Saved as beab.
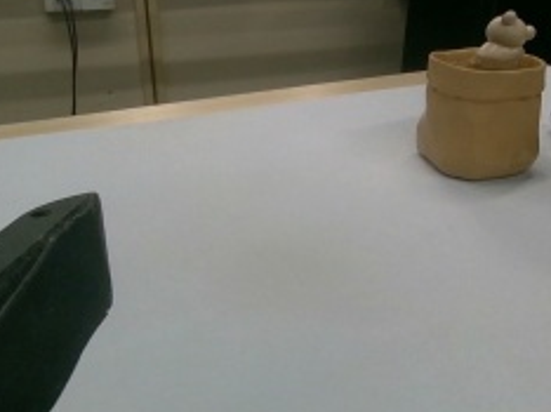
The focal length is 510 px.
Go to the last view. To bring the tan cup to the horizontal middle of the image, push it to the left.
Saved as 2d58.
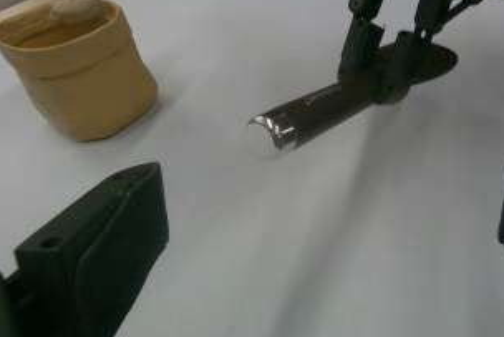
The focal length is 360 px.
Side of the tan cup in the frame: left.
